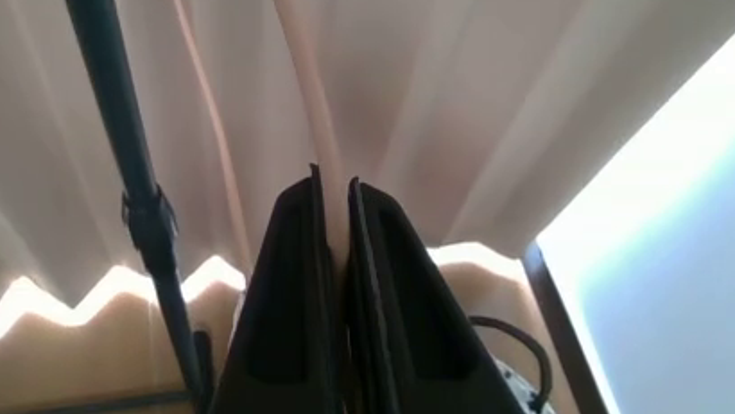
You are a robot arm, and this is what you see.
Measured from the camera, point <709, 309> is 87.6 cm away.
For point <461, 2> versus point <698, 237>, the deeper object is point <698, 237>.
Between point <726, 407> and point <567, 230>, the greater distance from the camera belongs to point <567, 230>.
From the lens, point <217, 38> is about 69.9 cm away.
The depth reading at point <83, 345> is 99.5 cm.
